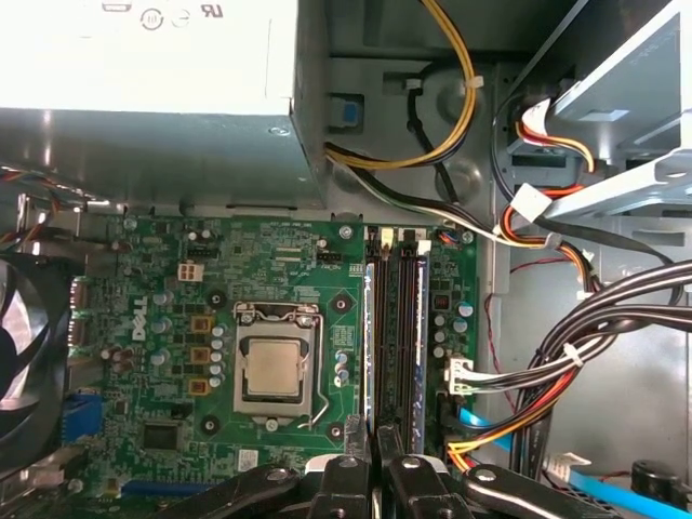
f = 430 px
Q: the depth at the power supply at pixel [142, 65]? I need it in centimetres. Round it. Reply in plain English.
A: The range from the camera to the power supply at pixel [142, 65] is 12 cm.
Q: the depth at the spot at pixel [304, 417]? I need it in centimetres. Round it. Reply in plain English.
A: The range from the camera to the spot at pixel [304, 417] is 25 cm.
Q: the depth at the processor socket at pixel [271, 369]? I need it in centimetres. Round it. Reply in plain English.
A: The range from the camera to the processor socket at pixel [271, 369] is 25 cm.
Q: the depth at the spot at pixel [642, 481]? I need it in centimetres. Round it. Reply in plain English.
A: The range from the camera to the spot at pixel [642, 481] is 23 cm.
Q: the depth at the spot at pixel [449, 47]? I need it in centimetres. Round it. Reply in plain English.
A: The range from the camera to the spot at pixel [449, 47] is 26 cm.
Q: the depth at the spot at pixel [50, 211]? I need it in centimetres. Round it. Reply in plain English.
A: The range from the camera to the spot at pixel [50, 211] is 22 cm.
